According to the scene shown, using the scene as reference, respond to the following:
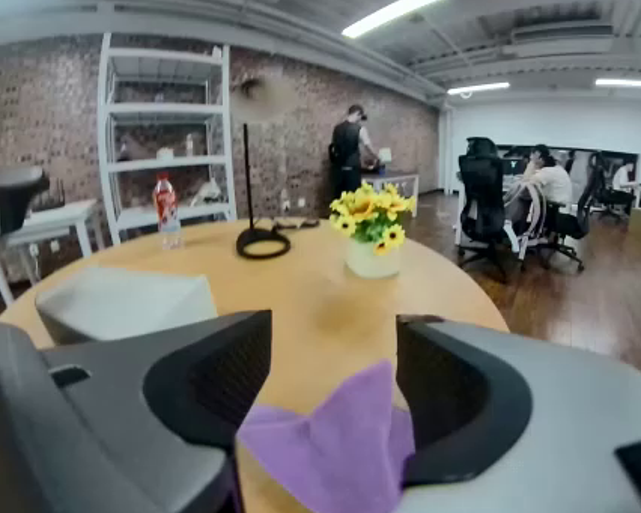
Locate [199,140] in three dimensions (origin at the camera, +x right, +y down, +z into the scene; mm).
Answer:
(-1316, -1169, 2056)

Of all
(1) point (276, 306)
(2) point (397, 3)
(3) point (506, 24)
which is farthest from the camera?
(3) point (506, 24)

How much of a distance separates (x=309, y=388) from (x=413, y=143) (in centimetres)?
524.2

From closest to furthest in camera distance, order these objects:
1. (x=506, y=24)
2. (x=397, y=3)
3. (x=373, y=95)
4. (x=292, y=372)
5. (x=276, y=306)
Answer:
(x=292, y=372)
(x=276, y=306)
(x=397, y=3)
(x=506, y=24)
(x=373, y=95)

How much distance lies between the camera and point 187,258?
0.561 meters

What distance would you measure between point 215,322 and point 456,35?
4.182 metres

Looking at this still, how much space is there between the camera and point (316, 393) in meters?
0.243

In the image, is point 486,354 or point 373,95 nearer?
point 486,354

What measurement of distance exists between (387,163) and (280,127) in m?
1.673

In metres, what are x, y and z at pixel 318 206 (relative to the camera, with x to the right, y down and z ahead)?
(-0.036, -0.721, 3.277)

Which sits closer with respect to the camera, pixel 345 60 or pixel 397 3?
pixel 397 3

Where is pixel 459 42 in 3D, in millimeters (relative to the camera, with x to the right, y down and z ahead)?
(2168, -3164, 2140)

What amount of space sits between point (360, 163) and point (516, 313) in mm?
2294

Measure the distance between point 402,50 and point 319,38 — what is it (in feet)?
5.208

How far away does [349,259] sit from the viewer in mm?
489

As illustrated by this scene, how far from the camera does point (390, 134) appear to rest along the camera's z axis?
150.48 inches

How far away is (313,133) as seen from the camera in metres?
2.875

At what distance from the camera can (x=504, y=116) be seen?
3.129 metres

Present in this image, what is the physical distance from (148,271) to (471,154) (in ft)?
6.851

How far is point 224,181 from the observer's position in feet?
7.768

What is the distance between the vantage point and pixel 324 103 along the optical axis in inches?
110.74

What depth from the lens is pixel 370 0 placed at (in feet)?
5.076
